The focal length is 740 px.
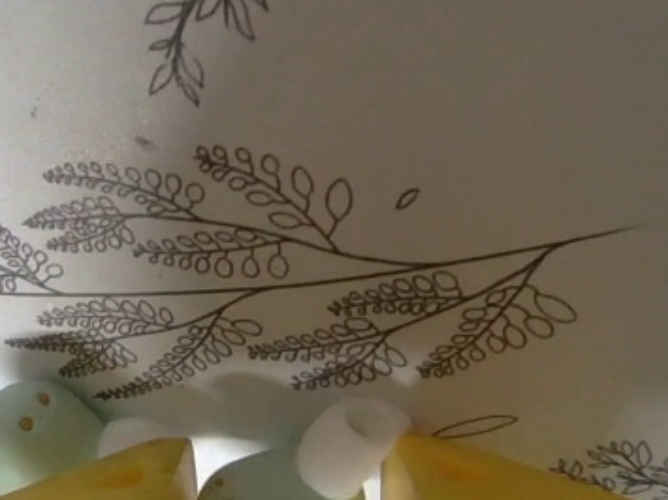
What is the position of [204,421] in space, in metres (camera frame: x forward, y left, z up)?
(0.099, 0.017, -0.023)

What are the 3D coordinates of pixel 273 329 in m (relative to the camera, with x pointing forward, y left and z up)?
(0.087, 0.007, -0.009)

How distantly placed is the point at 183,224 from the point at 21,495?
0.032m

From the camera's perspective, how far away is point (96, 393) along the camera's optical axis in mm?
99

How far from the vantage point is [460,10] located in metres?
0.061

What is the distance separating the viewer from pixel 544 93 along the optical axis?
0.212 ft

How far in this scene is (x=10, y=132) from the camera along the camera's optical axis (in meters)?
0.076

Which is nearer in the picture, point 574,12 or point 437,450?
point 574,12

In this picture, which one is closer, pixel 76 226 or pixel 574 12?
pixel 574 12

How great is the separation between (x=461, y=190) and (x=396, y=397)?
0.030 meters

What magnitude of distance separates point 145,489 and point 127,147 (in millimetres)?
36

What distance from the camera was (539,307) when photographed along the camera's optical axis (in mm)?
79

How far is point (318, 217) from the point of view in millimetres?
76

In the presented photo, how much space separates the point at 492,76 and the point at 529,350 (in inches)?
1.28

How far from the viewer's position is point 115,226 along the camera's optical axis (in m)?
0.081

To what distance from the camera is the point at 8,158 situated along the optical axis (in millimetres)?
78

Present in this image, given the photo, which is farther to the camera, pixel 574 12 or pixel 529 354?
pixel 529 354

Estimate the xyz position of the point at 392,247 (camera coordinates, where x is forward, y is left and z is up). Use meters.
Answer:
(0.077, -0.006, 0.000)

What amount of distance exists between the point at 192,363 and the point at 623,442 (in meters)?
0.052

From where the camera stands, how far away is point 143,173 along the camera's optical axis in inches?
3.00
